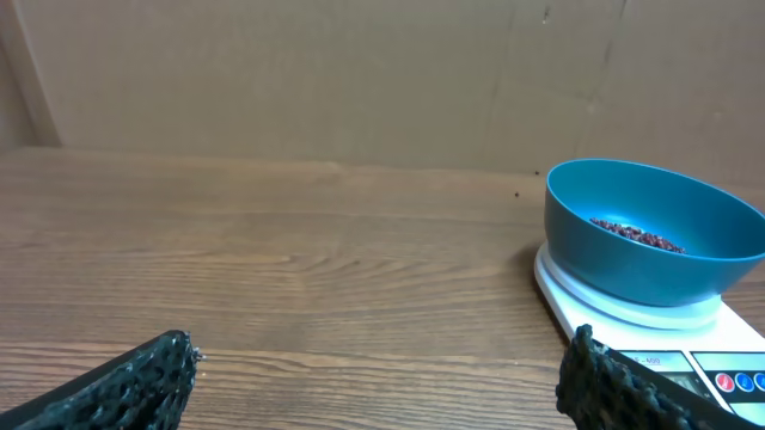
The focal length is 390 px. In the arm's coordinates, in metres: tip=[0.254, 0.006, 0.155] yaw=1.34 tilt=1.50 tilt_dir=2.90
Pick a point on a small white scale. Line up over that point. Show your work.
Small white scale: at (695, 342)
Going straight down, the gripper lands: below the image
Offset right in the image: about 0.250 m
Offset up in the image: about 0.142 m
Image right, in the arm's axes = (cos(yaw), sin(yaw)) = (cos(1.34), sin(1.34)) = (0.229, 0.973)
Image up, in the arm's axes = (-sin(yaw), cos(yaw)) = (-0.973, 0.229)
Move = offset right * image right + offset up * image up = 0.250 * (0.229, 0.973) + 0.142 * (-0.973, 0.229) = (-0.081, 0.276) m
Target = tip + move = (0.254, 0.006) + (-0.081, 0.276) = (0.173, 0.282) m
Distance to move = sqrt((-0.081)^2 + 0.276^2) = 0.288 m
Lined up already (within 0.02 m)? 0.288 >= 0.02, so no
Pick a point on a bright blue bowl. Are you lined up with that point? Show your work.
Bright blue bowl: at (641, 196)
Going straight down, the gripper lands: below the image
Offset right in the image: about 0.268 m
Offset up in the image: about 0.283 m
Image right, in the arm's axes = (cos(yaw), sin(yaw)) = (cos(1.34), sin(1.34)) = (0.229, 0.973)
Image up, in the arm's axes = (-sin(yaw), cos(yaw)) = (-0.973, 0.229)
Move = offset right * image right + offset up * image up = 0.268 * (0.229, 0.973) + 0.283 * (-0.973, 0.229) = (-0.214, 0.326) m
Target = tip + move = (0.254, 0.006) + (-0.214, 0.326) = (0.040, 0.332) m
Distance to move = sqrt((-0.214)^2 + 0.326^2) = 0.390 m
Lined up (within 0.02 m)? 0.390 >= 0.02, so no
